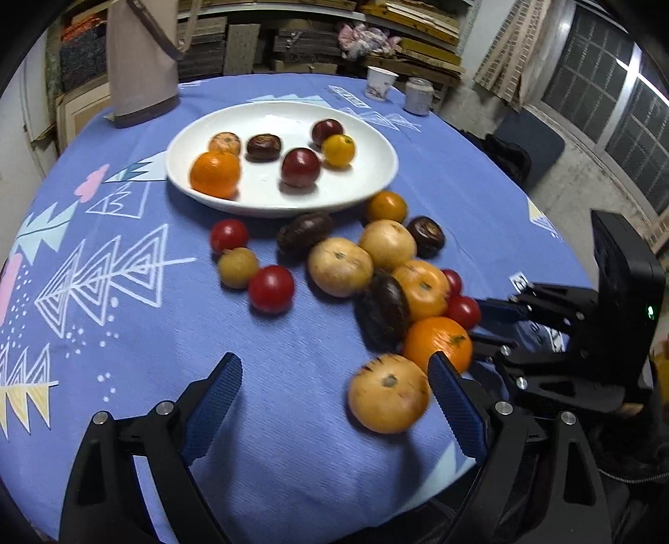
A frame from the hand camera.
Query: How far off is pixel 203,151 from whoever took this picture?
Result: Approx. 247 millimeters.
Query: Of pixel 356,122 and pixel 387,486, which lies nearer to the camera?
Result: Pixel 387,486.
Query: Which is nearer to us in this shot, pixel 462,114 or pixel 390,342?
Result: Pixel 390,342.
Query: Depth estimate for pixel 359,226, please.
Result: Approx. 234 millimeters.
